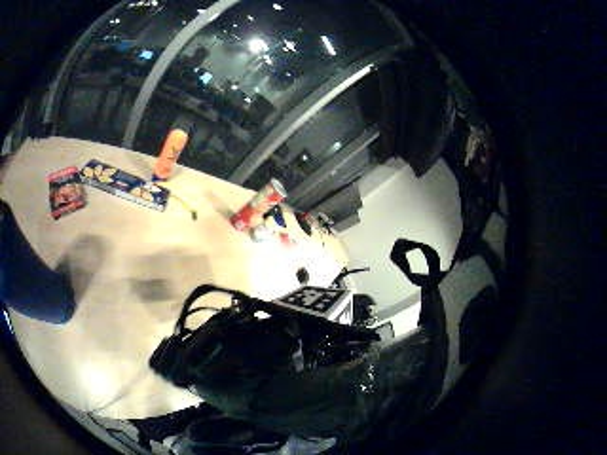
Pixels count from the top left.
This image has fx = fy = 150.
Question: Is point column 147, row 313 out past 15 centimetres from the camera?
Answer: Yes

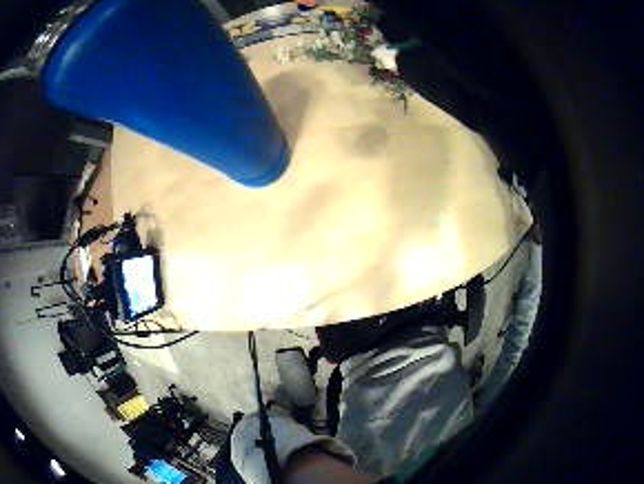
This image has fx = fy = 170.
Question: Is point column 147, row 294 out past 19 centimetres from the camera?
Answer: Yes

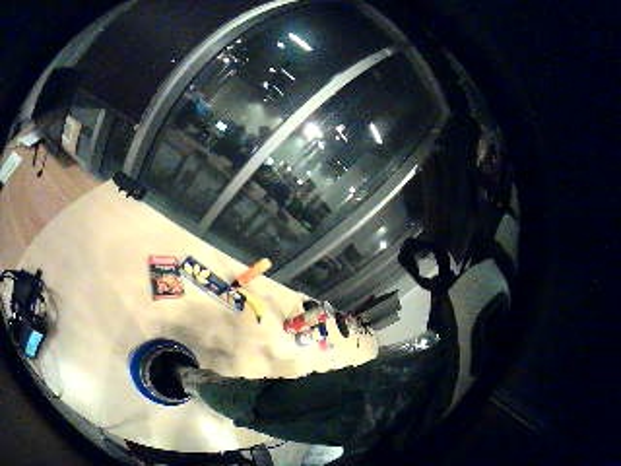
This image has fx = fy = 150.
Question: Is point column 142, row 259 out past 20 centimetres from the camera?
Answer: Yes

